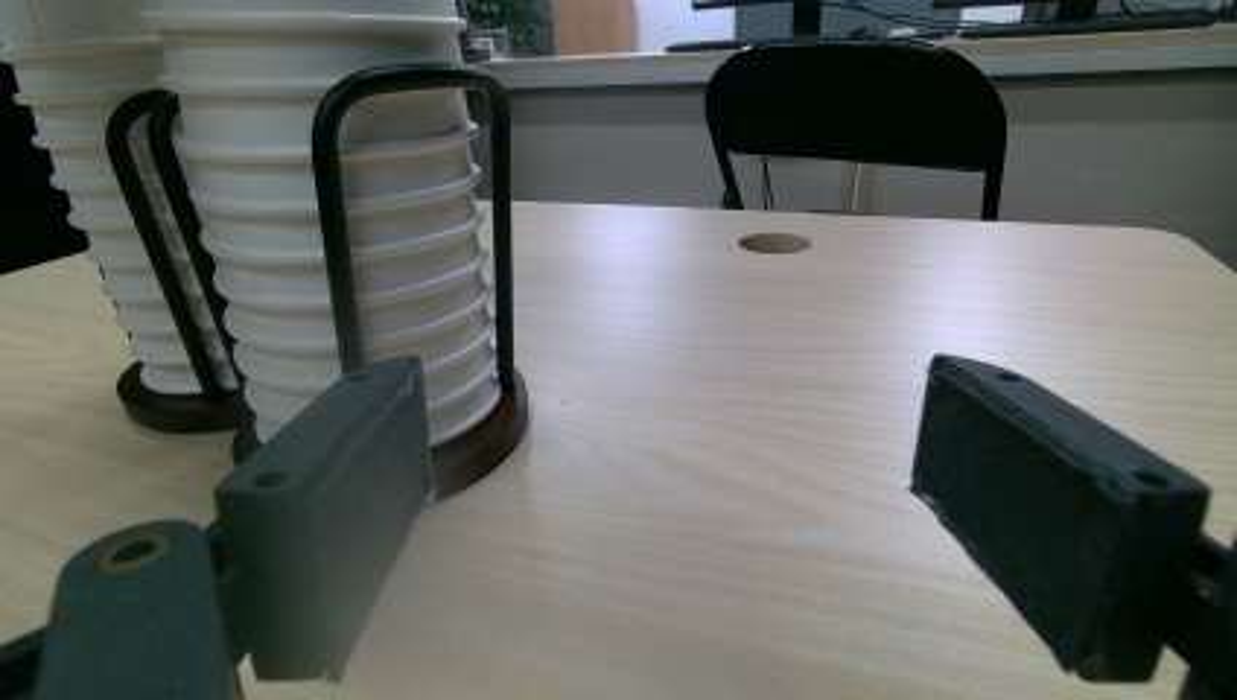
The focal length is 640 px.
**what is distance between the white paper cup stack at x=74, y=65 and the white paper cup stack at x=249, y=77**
102 millimeters

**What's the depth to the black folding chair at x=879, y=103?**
863 millimeters

